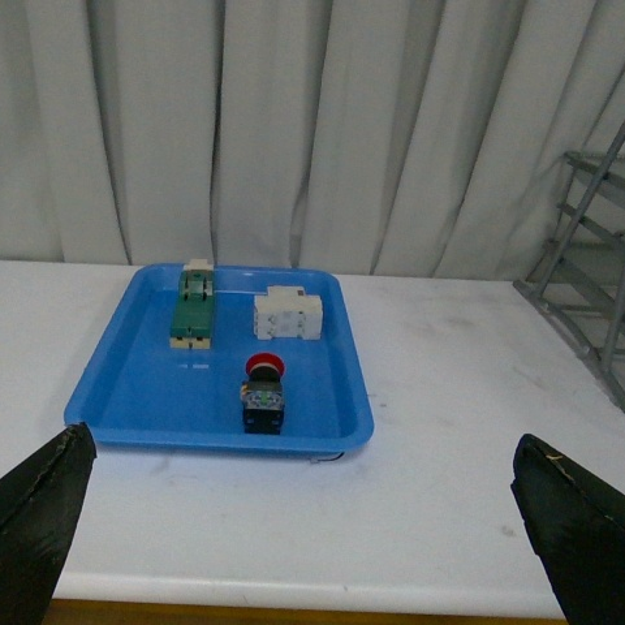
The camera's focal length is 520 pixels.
Prompt: Is the gripper to the left of the blue tray at column 146, row 392 in the image?
Response: No.

Prompt: Advance the TCP 500 mm along its approach direction: would it remain short of the blue tray at column 146, row 392?
Response: No.

Prompt: How far does the hand need to go straight ahead to be even with the button at column 262, row 392?
Response: Approximately 293 mm.

